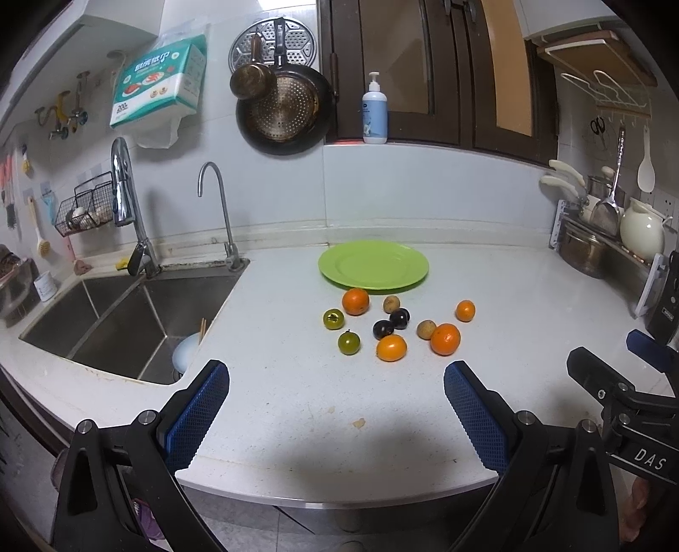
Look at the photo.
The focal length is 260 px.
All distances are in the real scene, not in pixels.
<question>How much is the distance from point [171, 117] to point [420, 224]? No need to be exact.</question>
<answer>67 centimetres</answer>
<question>Which is the more faraway one, point [284, 500] or point [294, 316]?</question>
<answer>point [294, 316]</answer>
<question>camera to point [420, 224] distance pls
No need to be exact.</question>
<answer>63 centimetres</answer>
<question>Please compare point [370, 179] and point [169, 94] and say which is nearer to the camera.</question>
<answer>point [169, 94]</answer>
<question>Could you estimate how far point [171, 117] is from the camera? No need to be exact.</question>
<answer>41 centimetres</answer>
<question>Can you measure point [124, 268] to point [169, 94]? No need to be exact.</question>
<answer>55 centimetres</answer>
<question>Work out how far point [124, 268] is from the camera's viewpoint. No need to be exact.</question>
<answer>62 centimetres</answer>
